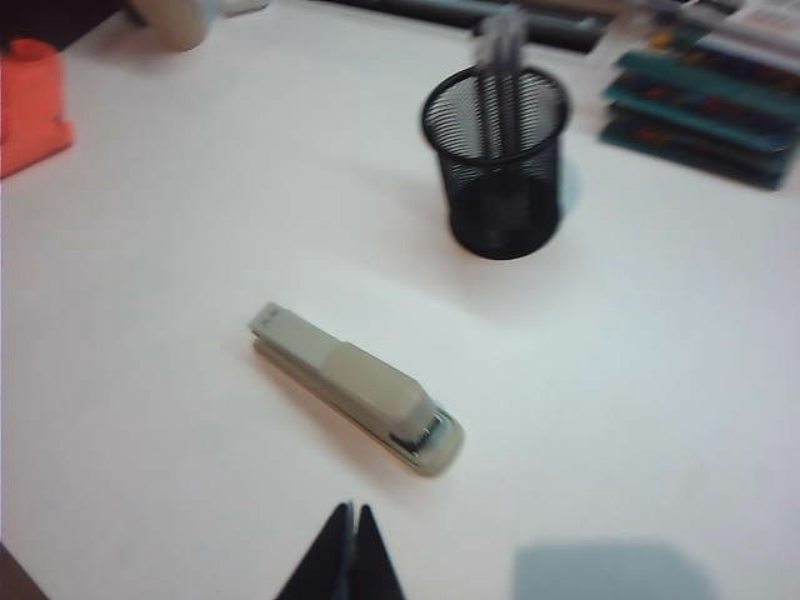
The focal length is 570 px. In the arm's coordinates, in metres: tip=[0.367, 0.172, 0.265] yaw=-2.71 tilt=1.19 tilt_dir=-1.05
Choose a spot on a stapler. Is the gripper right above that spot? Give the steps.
Stapler: pixel (356, 389)
Going straight down, the gripper lands: below the picture
Error right in the picture ≈ -0.057 m
Error up in the picture ≈ 0.114 m
Picture right, in the arm's axes = (cos(yaw), sin(yaw)) = (cos(-2.71), sin(-2.71)) = (-0.908, -0.418)
Picture up, in the arm's axes = (-sin(yaw), cos(yaw)) = (0.418, -0.908)
Move = error right * picture right + error up * picture up = -0.057 * (-0.908, -0.418) + 0.114 * (0.418, -0.908) = (0.099, -0.080) m
Goal = tip + move = (0.367, 0.172) + (0.099, -0.080) = (0.466, 0.092) m
Length of the move = sqrt(0.099^2 + (-0.080)^2) = 0.127 m
Lined up (within 0.02 m)? 0.127 >= 0.02, so no
